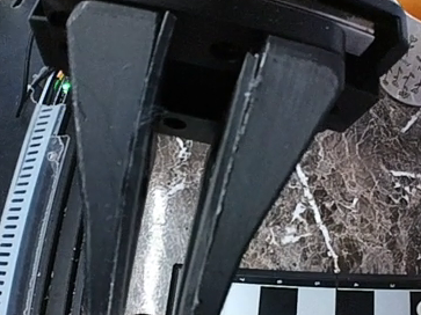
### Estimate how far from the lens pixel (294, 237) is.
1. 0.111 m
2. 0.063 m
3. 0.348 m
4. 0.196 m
3

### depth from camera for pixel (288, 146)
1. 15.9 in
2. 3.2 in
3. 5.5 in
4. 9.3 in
2

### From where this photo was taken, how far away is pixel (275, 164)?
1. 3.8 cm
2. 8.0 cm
2

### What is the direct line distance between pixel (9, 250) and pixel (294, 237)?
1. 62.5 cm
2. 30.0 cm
2

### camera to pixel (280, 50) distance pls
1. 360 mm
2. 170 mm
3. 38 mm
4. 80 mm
4

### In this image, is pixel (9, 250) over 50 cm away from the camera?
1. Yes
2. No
2

